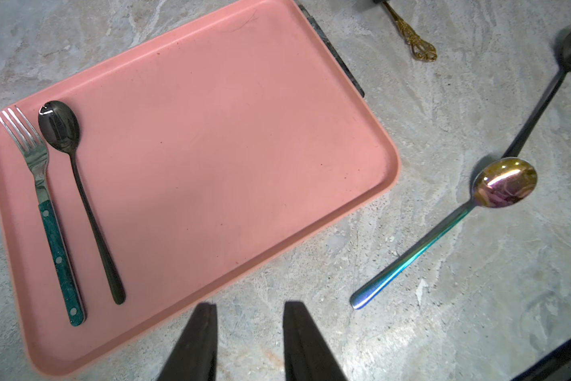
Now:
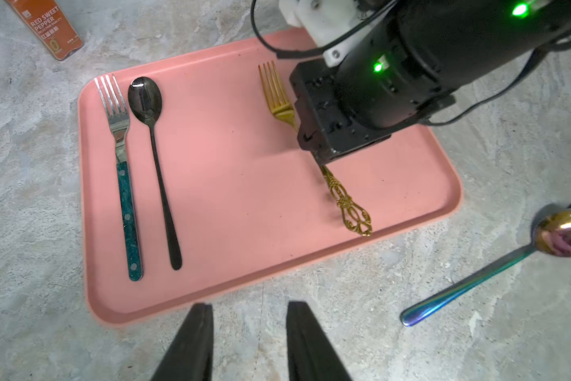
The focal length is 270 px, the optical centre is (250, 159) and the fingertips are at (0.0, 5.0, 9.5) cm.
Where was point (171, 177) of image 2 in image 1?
[101, 205]
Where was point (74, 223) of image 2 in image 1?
[6, 277]
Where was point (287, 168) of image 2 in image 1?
[224, 171]
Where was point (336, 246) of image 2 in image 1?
[282, 243]
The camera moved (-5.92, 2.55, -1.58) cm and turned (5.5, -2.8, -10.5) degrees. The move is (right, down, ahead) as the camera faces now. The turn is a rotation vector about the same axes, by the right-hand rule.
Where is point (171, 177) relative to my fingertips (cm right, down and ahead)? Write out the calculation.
Same point in image 1: (101, 205)
Lens distortion: small
Corrected for the turn = (101, 205) rotated by (-5.5, 2.8, 10.5) degrees = (107, 204)
Disparity in x = 107 - 171 = -64 px
Pixels from centre = 107 - 250 = -143 px
Depth = (focal length * move right - pixels from centre * move ahead) / disparity = (270 * (-5.92) - (-143) * (-1.58)) / (-64) = (-1598.4 - 225.94) / (-64) = -1824.34 / (-64) = 28.5 cm
Right of the camera: about -8.4 cm
Down from the camera: about 1.7 cm
From the fingertips = (right, down, depth) - fingertips = (-8.4, 1.7, 28.5) - (0.0, 5.0, 9.5) = (-8.4, -3.3, 19.0) cm
Would the fingertips close on that exact spot? no
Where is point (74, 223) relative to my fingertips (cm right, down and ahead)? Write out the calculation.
Same point in image 1: (6, 277)
Lens distortion: small
Corrected for the turn = (6, 277) rotated by (-5.5, 2.8, 10.5) degrees = (1, 257)
Disparity in x = 1 - 74 = -73 px
Pixels from centre = 1 - 250 = -249 px
Depth = (focal length * move right - pixels from centre * move ahead) / disparity = (270 * (-5.92) - (-249) * (-1.58)) / (-73) = (-1598.4 - 393.42) / (-73) = -1991.82 / (-73) = 27.3 cm
Right of the camera: about -17.8 cm
Down from the camera: about 6.1 cm
From the fingertips = (right, down, depth) - fingertips = (-17.8, 6.1, 27.3) - (0.0, 5.0, 9.5) = (-17.8, 1.1, 17.8) cm
Would the fingertips close on that exact spot? no
